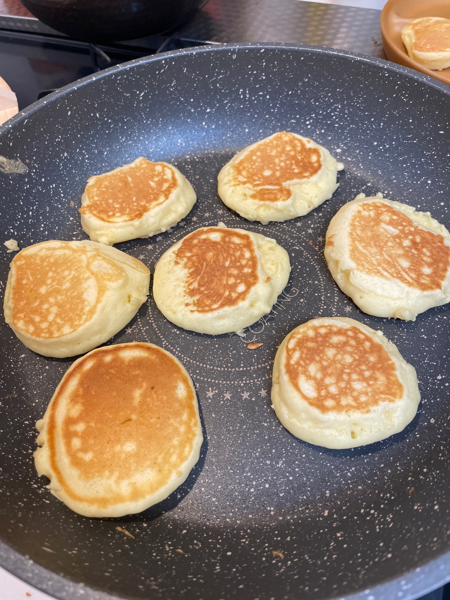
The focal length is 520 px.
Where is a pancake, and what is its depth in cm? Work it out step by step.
Position in the image: (119, 430)
Endpoints: (71, 508), (168, 352)
Span in pixels = √((168 - 71)² + (508 - 352)²) = 184 px
True span ≈ 8.0 cm
Depth = focal length · true span / span in pixels = 520 · 8.0 / 184 = 22.6 cm
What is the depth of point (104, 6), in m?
0.294
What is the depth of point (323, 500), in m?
0.230
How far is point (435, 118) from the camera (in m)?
0.296
